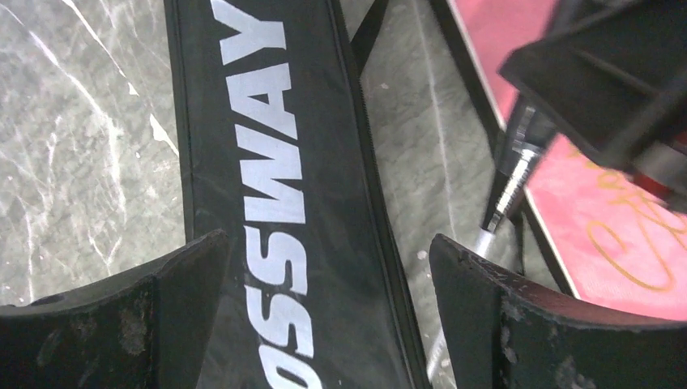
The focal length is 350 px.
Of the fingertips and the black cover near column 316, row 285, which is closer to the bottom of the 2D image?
the black cover near column 316, row 285

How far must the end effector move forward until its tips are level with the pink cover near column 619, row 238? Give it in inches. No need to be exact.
2

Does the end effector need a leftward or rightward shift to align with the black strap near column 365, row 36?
right

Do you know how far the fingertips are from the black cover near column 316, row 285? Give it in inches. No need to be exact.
5

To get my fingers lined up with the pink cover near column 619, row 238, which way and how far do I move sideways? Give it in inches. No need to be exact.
right 8

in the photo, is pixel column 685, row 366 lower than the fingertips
yes

